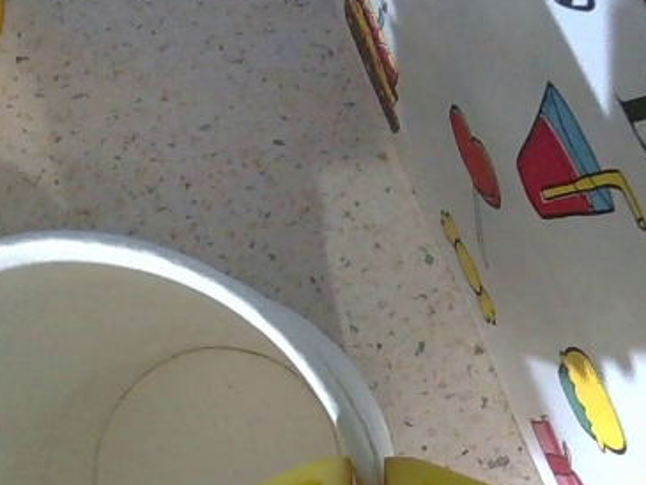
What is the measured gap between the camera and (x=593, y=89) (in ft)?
0.292

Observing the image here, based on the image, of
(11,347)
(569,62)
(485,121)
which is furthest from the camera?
(485,121)

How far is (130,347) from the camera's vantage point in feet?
0.484

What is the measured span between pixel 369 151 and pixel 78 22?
12.9 cm

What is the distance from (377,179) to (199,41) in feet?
0.297

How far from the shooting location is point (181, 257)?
9.6cm

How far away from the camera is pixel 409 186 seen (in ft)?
0.842

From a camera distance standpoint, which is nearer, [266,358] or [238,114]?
[266,358]

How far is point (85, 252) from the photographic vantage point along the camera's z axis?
97 mm

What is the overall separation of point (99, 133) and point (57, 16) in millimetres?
54

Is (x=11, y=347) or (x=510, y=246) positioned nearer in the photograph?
(x=11, y=347)

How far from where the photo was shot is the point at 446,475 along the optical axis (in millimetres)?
83

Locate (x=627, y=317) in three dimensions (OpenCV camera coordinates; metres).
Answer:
(0.049, 0.012, 0.110)

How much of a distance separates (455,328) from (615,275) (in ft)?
0.457

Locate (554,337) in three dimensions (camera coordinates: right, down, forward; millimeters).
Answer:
(53, 22, 157)

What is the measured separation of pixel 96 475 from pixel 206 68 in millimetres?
164

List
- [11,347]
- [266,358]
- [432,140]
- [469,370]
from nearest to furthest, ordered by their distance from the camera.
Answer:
[11,347]
[266,358]
[432,140]
[469,370]

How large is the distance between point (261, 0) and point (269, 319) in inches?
8.40

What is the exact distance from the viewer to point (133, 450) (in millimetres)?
169

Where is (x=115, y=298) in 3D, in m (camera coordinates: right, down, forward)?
(-0.035, 0.009, 0.119)

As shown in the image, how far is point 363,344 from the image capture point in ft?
0.809

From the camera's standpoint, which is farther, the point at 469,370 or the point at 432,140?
the point at 469,370

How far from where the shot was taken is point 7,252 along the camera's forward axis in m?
0.096
